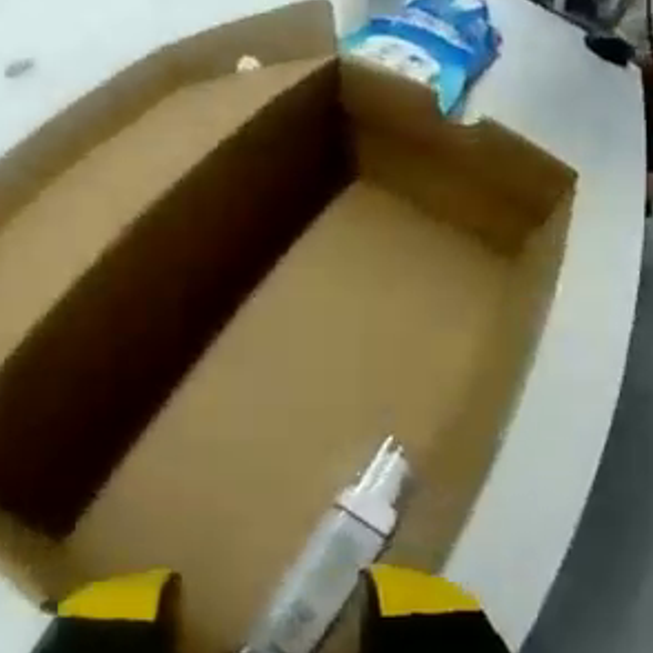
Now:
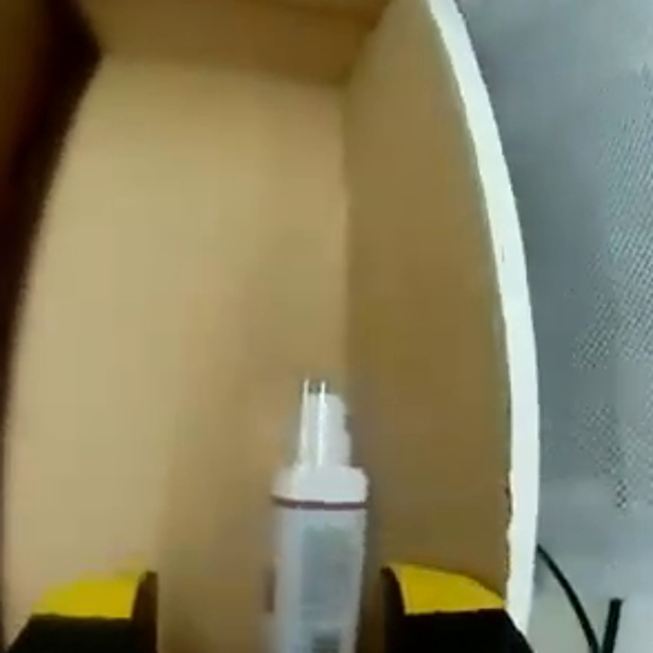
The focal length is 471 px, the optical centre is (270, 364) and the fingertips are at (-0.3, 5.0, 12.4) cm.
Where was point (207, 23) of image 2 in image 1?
[431, 181]
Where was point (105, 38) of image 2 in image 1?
[360, 164]
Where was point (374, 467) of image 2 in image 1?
[405, 517]
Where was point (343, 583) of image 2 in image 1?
[339, 579]
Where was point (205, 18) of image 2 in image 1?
[431, 178]
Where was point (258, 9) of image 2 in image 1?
[467, 184]
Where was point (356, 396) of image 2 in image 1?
[419, 468]
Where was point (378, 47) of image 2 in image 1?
[534, 241]
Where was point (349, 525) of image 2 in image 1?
[367, 543]
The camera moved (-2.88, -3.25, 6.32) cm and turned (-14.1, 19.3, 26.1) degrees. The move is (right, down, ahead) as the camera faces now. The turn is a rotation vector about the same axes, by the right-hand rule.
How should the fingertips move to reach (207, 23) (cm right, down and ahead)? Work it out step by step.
In image 1: (431, 181)
Lens distortion: too large to triangulate
Estimated depth ≈ 17.1 cm
Right of the camera ≈ -2.8 cm
Down from the camera ≈ -15.5 cm
Offset = (right, down, depth) - fingertips = (-2.8, -15.5, 17.1) - (-0.3, 5.0, 12.4) = (-2.5, -20.5, 4.7) cm
If I closed now, would that point be between the fingertips? no
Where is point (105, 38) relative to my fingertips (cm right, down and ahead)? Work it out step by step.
In image 1: (360, 164)
Lens distortion: too large to triangulate
Estimated depth ≈ 17.4 cm
Right of the camera ≈ -7.8 cm
Down from the camera ≈ -15.5 cm
Offset = (right, down, depth) - fingertips = (-7.8, -15.5, 17.4) - (-0.3, 5.0, 12.4) = (-7.5, -20.5, 5.0) cm
If I closed now, would that point be between the fingertips? no
